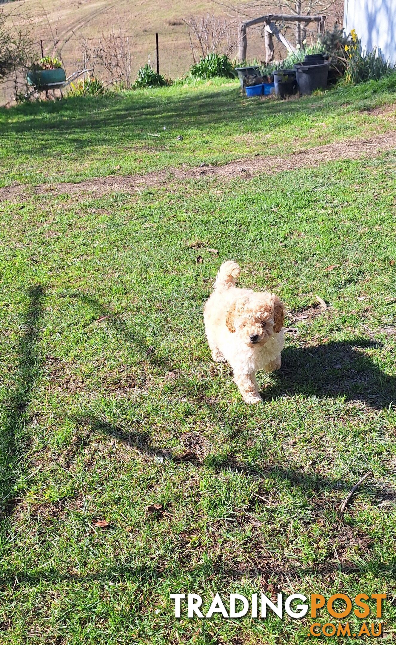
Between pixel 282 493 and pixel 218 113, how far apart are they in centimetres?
1149

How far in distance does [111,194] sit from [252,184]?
2.14 meters

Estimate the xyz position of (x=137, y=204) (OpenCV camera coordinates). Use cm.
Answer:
(-86, -169, 708)

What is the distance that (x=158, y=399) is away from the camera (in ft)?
11.2

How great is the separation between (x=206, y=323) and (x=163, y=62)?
27.5 metres

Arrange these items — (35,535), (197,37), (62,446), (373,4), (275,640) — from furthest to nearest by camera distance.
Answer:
(197,37), (373,4), (62,446), (35,535), (275,640)

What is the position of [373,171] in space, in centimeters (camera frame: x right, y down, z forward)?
(243, -209, 687)

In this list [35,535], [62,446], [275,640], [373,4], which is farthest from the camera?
[373,4]

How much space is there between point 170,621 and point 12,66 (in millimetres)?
17215

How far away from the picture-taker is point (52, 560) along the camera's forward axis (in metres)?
2.45

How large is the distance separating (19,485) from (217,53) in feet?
69.9

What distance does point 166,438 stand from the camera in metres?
3.11

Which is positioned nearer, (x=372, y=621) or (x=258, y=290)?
(x=372, y=621)

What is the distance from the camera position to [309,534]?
2449 millimetres

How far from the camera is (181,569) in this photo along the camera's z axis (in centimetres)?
236

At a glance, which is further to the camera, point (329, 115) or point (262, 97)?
point (262, 97)

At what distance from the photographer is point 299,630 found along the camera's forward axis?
6.81 feet

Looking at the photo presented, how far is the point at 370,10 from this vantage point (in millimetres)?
12992

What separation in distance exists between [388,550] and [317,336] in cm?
186

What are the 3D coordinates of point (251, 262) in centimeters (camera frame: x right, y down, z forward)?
(54, -62, 506)

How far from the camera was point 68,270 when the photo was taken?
5371 mm

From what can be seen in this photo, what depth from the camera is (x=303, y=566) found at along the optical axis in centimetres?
232

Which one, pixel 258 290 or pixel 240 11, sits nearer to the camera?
pixel 258 290
